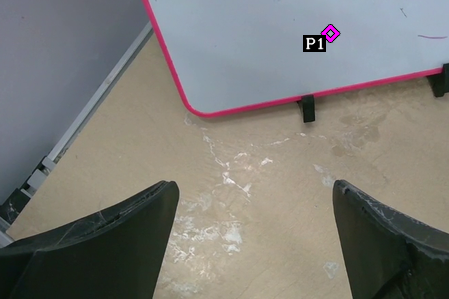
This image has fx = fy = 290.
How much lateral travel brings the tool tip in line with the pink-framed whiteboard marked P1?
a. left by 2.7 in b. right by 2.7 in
b
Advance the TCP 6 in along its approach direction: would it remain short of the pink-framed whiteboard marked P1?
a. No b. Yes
b
